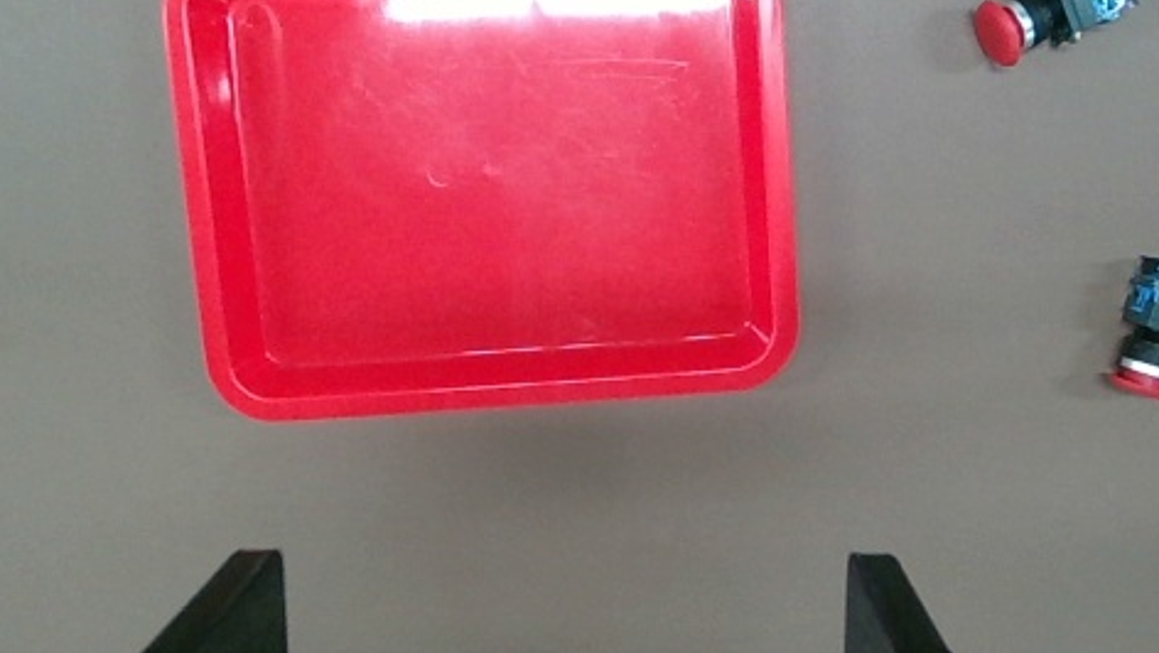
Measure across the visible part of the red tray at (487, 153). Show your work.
Physical size ≈ 33.1 cm
Edge pixels: (184, 187), (786, 144)
Apparent size = √((786 − 184)² + (187 − 144)²) = 604 px
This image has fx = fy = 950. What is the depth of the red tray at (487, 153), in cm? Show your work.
Distance = focal length × physical size / apparent size = 950 × 33.1 / 604 = 52.1 cm
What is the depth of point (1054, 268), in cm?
55.4
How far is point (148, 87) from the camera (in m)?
0.539
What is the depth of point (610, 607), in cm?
57.8
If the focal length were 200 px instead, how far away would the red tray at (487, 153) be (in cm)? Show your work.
Distance = focal length × physical size / apparent size = 200 × 33.1 / 604 = 11.0 cm
